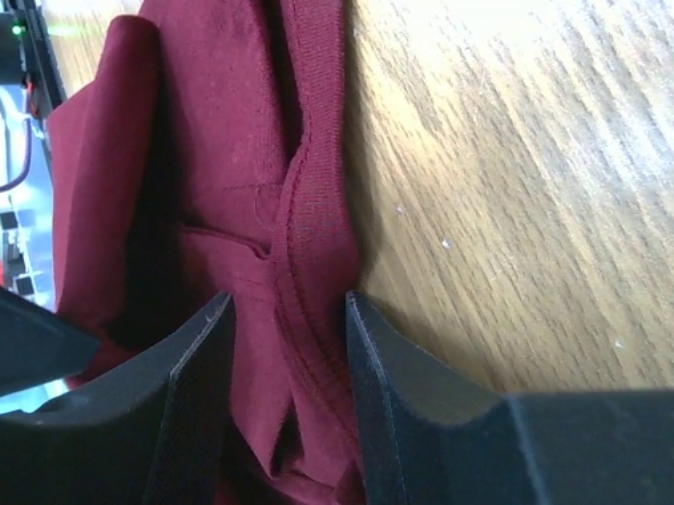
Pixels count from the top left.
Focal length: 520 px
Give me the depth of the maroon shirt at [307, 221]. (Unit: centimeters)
14.1 cm
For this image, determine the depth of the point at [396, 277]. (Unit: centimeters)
13.7 cm
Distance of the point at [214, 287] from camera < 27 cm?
yes
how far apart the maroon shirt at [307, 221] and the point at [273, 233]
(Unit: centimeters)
2.7 cm
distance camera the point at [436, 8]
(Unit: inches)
4.3 in
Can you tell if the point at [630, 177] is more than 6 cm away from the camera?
yes
